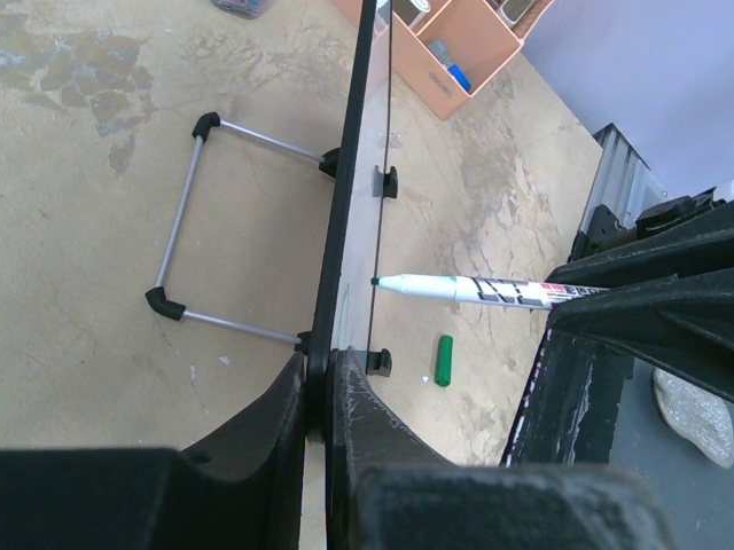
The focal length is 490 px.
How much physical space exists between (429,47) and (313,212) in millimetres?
263

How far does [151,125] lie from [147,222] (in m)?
0.076

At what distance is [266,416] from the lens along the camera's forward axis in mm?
95

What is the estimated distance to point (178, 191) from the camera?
0.333 m

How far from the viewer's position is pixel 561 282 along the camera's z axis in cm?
19.7

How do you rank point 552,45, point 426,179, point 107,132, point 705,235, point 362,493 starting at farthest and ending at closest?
point 552,45, point 426,179, point 107,132, point 705,235, point 362,493

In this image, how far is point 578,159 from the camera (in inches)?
26.93

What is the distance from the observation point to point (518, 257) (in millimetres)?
527

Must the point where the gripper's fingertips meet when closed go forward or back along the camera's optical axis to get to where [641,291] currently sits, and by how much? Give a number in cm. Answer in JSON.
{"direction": "forward", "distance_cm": 2.3}

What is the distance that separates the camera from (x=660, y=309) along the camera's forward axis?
17.1 cm

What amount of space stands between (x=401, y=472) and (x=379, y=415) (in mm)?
64

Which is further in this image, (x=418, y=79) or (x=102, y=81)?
(x=418, y=79)

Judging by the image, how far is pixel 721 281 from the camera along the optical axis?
0.158 m

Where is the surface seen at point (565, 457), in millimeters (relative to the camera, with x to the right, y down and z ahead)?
(179, 165, 446)

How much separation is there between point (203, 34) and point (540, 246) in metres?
0.399

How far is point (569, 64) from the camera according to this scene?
0.735 meters

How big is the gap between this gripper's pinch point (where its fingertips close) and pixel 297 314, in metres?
0.207

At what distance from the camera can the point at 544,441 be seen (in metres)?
0.441

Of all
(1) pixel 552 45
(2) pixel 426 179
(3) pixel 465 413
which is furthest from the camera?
(1) pixel 552 45

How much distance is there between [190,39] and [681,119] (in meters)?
0.684

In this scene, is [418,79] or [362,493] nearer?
[362,493]

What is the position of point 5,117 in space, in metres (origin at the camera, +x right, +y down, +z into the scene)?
(-0.217, -0.094, 0.286)

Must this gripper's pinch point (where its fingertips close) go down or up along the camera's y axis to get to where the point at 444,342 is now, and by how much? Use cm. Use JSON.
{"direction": "down", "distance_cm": 3.0}

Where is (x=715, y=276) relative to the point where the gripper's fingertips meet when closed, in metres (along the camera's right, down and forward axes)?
(0.124, -0.026, 0.012)

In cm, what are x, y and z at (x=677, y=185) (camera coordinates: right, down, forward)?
(49.1, -14.2, 78.9)

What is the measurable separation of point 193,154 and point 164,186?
36mm

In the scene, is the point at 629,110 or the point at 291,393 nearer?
the point at 291,393
